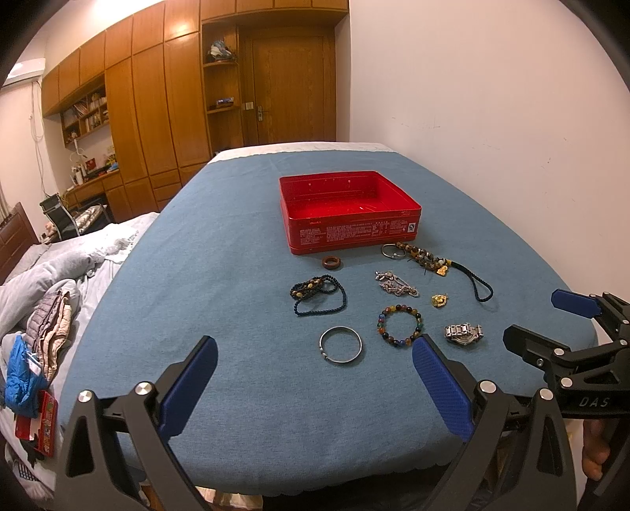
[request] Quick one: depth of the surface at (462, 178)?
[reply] 75.2 cm.
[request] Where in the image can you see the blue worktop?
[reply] (236, 255)
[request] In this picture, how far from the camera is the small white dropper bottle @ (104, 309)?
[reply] I'd need a view that shows the small white dropper bottle, and this one doesn't.
